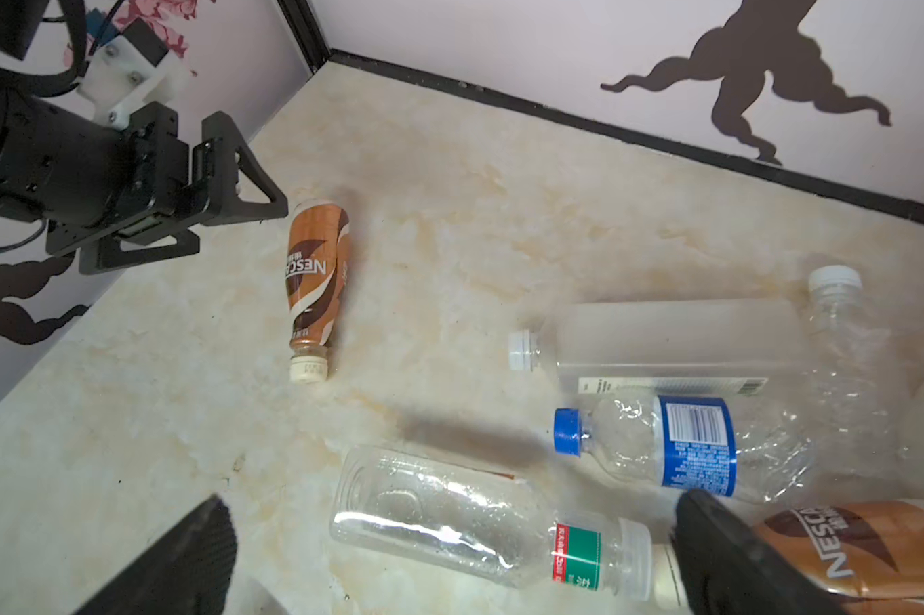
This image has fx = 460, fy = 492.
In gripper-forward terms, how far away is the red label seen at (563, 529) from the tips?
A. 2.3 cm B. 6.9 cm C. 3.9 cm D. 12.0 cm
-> D
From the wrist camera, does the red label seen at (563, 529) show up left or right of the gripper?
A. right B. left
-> A
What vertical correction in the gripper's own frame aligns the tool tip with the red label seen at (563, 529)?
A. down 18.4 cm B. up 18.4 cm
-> A
